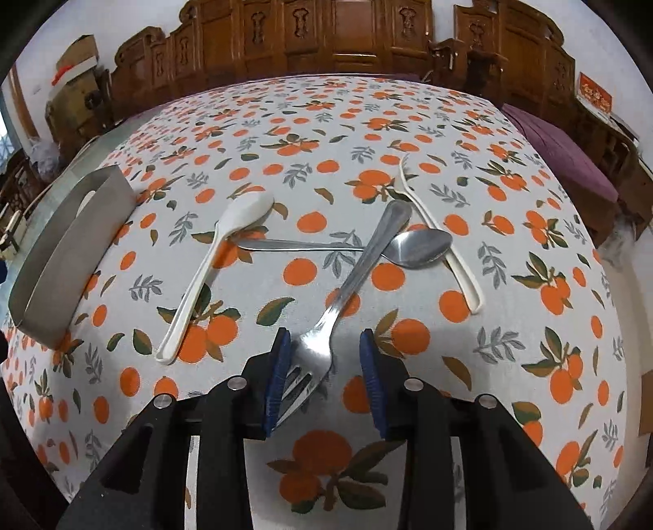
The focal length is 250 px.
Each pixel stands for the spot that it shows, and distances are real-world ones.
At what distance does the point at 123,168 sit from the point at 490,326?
527 millimetres

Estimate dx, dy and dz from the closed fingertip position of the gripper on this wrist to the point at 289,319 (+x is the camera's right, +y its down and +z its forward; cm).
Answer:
(-2.1, -1.1, 1.0)

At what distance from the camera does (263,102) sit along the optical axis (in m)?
0.357

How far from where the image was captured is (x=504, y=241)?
0.524 feet

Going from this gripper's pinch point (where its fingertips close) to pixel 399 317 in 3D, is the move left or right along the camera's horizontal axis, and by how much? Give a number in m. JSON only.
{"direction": "right", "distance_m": 0.041}

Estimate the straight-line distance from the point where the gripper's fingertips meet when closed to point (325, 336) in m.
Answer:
0.005

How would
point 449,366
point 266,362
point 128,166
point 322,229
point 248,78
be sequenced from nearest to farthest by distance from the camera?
point 266,362
point 449,366
point 322,229
point 128,166
point 248,78

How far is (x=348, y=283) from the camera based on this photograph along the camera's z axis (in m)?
0.148

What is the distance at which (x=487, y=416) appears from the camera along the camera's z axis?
5.7cm

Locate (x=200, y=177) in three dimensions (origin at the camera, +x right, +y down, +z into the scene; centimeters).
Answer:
(-13.3, -10.5, 23.1)

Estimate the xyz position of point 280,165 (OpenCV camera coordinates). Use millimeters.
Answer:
(-43, -106, 225)

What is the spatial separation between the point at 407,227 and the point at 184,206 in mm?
199

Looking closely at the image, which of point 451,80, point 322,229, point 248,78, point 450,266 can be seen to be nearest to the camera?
point 450,266

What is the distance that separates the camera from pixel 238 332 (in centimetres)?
13.7

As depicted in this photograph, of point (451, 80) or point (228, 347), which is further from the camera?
point (451, 80)

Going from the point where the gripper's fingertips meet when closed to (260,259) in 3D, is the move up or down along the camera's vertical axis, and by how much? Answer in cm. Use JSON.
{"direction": "up", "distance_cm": 4.7}

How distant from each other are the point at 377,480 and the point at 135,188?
38.0cm

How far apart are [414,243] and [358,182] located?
8.6 centimetres

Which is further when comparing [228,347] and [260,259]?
[260,259]

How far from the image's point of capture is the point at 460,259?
0.149 meters

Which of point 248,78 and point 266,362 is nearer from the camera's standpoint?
point 266,362

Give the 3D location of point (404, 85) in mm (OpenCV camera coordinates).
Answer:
(165, -393, 393)

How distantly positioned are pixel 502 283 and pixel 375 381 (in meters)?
0.121

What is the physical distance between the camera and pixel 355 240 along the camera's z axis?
167 millimetres

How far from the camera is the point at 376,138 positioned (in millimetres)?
247

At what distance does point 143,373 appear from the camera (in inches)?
4.81

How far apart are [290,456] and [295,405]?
2.8cm
